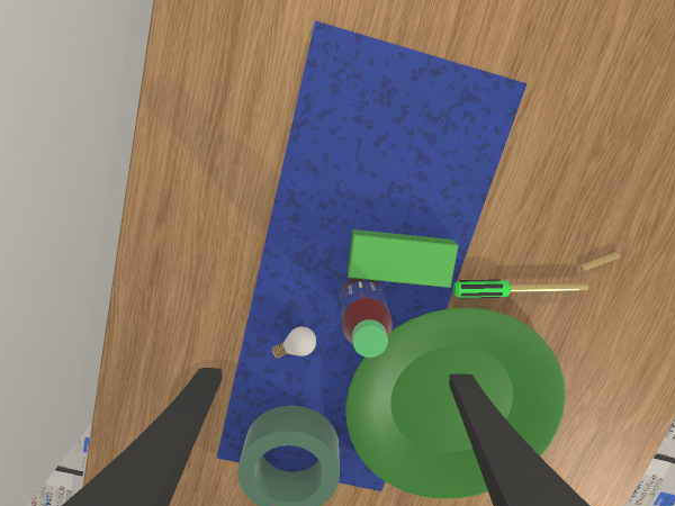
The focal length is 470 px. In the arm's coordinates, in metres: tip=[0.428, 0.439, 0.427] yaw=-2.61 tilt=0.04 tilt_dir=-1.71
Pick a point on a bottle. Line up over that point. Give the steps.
Bottle: at (366, 316)
Going straight down, the gripper lands at: (330, 198)
Gap right in the picture ≈ 0.033 m
Gap up in the picture ≈ -0.089 m
Picture right, in the arm's axes = (cos(yaw), sin(yaw)) = (cos(-2.61), sin(-2.61)) = (-0.862, -0.507)
Picture up, in the arm's axes = (-sin(yaw), cos(yaw)) = (0.507, -0.862)
Move = gap right × picture right + gap up × picture up = 0.033 × (-0.862, -0.507) + (-0.089) × (0.507, -0.862) = (-0.074, 0.060) m
Goal = tip + move = (0.428, 0.439) + (-0.074, 0.060) = (0.354, 0.499) m
Length of the move = √((-0.074)² + 0.060²) = 0.095 m
Lined up before moving (within 0.02 m)? 0.095 ≥ 0.02, so no
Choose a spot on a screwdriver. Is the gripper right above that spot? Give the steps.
Screwdriver: at (507, 288)
Going straight down, the gripper lands at: (330, 198)
Gap right in the picture ≈ 0.188 m
Gap up in the picture ≈ -0.087 m
Picture right, in the arm's axes = (cos(yaw), sin(yaw)) = (cos(-2.61), sin(-2.61)) = (-0.862, -0.507)
Picture up, in the arm's axes = (-sin(yaw), cos(yaw)) = (0.507, -0.862)
Move = gap right × picture right + gap up × picture up = 0.188 × (-0.862, -0.507) + (-0.087) × (0.507, -0.862) = (-0.206, -0.020) m
Goal = tip + move = (0.428, 0.439) + (-0.206, -0.020) = (0.222, 0.419) m
Length of the move = √((-0.206)² + (-0.020)²) = 0.207 m
Lined up (within 0.02 m)? 0.207 ≥ 0.02, so no
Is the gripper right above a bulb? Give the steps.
Bulb: at (296, 343)
Going straight down, the gripper lands at: (330, 198)
Gap right in the picture ≈ -0.032 m
Gap up in the picture ≈ -0.147 m
Picture right, in the arm's axes = (cos(yaw), sin(yaw)) = (cos(-2.61), sin(-2.61)) = (-0.862, -0.507)
Picture up, in the arm's axes = (-sin(yaw), cos(yaw)) = (0.507, -0.862)
Move = gap right × picture right + gap up × picture up = -0.032 × (-0.862, -0.507) + (-0.147) × (0.507, -0.862) = (-0.047, 0.143) m
Goal = tip + move = (0.428, 0.439) + (-0.047, 0.143) = (0.381, 0.582) m
Length of the move = √((-0.047)² + 0.143²) = 0.151 m
Lined up (within 0.02 m)? 0.151 ≥ 0.02, so no
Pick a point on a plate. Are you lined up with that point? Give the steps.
Plate: at (421, 406)
Going straight down, the gripper lands at: (330, 198)
Gap right in the picture ≈ 0.112 m
Gap up in the picture ≈ -0.238 m
Picture right, in the arm's axes = (cos(yaw), sin(yaw)) = (cos(-2.61), sin(-2.61)) = (-0.862, -0.507)
Picture up, in the arm's axes = (-sin(yaw), cos(yaw)) = (0.507, -0.862)
Move = gap right × picture right + gap up × picture up = 0.112 × (-0.862, -0.507) + (-0.238) × (0.507, -0.862) = (-0.217, 0.148) m
Goal = tip + move = (0.428, 0.439) + (-0.217, 0.148) = (0.211, 0.587) m
Length of the move = √((-0.217)² + 0.148²) = 0.263 m
Lined up (within 0.02 m)? 0.263 ≥ 0.02, so no
